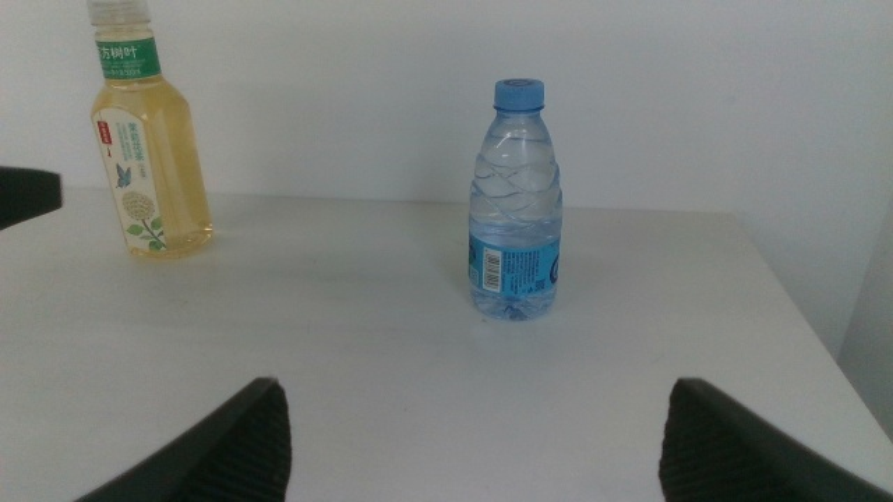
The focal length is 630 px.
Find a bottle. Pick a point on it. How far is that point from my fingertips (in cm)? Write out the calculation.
Where the fingertips would meet: pixel (481, 419), depth ~ 11.9 cm
Bottle: pixel (516, 187), depth ~ 40.7 cm
Ahead = object depth - fingertip depth = 40.7 - 11.9 = 28.8 cm
Right of the fingertips ~ 3.9 cm
Down from the fingertips ~ -7.3 cm
Distance = sqrt(ahead**2 + right**2 + down**2) = sqrt(28.8**2 + 3.9**2 + (-7.3)**2) = 30.0 cm
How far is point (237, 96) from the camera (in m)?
0.631
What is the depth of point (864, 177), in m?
0.591
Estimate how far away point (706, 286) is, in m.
0.492
